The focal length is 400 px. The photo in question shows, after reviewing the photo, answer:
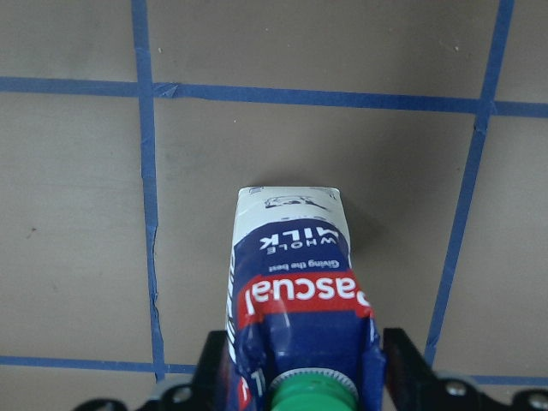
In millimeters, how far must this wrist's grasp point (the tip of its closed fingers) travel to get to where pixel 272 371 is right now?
30

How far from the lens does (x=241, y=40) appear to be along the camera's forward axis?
0.263 m

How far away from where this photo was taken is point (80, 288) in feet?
1.072

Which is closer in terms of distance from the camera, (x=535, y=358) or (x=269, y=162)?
(x=269, y=162)

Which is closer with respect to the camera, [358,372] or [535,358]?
[358,372]

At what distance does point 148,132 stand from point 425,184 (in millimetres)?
206

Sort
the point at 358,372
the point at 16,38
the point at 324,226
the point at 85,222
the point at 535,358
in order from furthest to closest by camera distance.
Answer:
the point at 535,358 → the point at 85,222 → the point at 16,38 → the point at 324,226 → the point at 358,372

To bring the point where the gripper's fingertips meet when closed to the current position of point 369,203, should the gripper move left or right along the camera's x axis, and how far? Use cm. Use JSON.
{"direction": "right", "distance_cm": 5.9}

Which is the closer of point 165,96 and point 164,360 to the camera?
point 165,96

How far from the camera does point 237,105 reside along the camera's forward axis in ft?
0.911

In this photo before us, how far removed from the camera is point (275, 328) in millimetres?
135

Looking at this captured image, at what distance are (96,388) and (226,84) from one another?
295mm

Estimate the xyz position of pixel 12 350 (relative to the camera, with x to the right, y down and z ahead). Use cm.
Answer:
(-23.2, 12.8, 34.8)

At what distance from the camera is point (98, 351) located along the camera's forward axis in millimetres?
348

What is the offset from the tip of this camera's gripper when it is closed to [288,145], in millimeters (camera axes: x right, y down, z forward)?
(-3, -101, 127)

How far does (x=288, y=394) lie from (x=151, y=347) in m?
0.256

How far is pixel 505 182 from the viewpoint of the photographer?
0.296 m

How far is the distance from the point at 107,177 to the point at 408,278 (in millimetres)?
247

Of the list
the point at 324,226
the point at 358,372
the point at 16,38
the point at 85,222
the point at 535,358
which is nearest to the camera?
the point at 358,372

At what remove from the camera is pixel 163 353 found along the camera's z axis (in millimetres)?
349

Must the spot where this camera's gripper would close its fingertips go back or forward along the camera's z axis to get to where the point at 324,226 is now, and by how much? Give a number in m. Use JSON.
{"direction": "forward", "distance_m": 0.019}

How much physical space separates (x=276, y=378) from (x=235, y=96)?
0.645 ft

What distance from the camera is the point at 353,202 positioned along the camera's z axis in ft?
0.987

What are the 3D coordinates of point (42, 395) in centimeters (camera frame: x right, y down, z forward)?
(-21.6, 17.5, 36.5)

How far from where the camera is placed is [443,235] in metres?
0.310

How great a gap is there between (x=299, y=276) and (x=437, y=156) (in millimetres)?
192

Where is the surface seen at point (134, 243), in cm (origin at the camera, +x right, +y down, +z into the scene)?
(-11.1, 3.0, 31.3)
